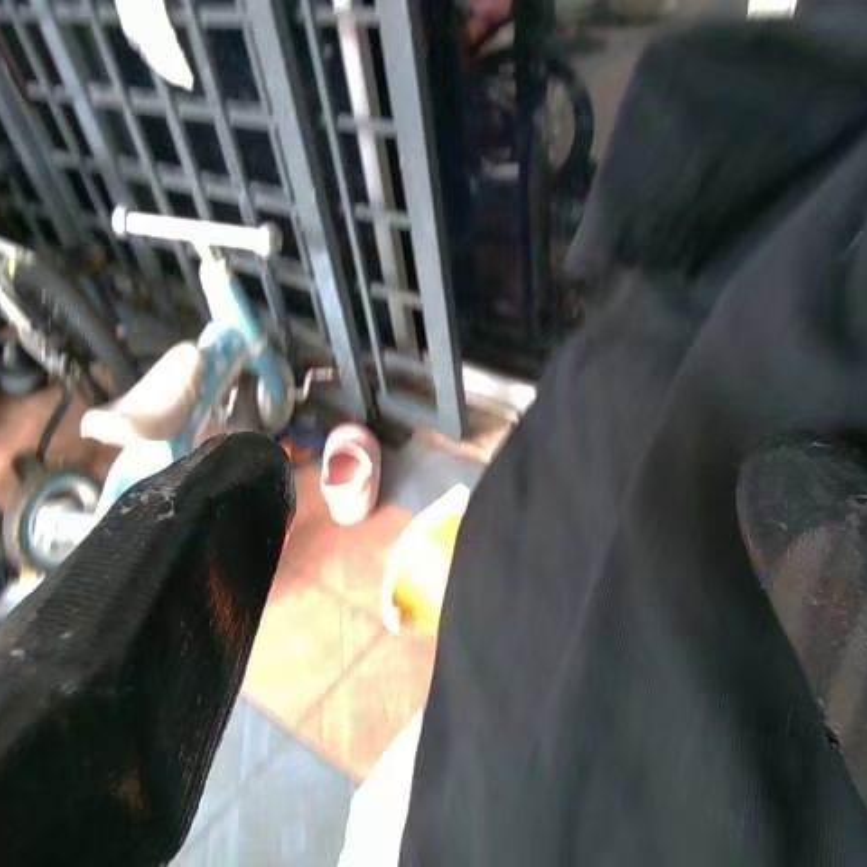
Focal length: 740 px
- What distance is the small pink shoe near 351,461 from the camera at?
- About 46.3 inches from the camera.
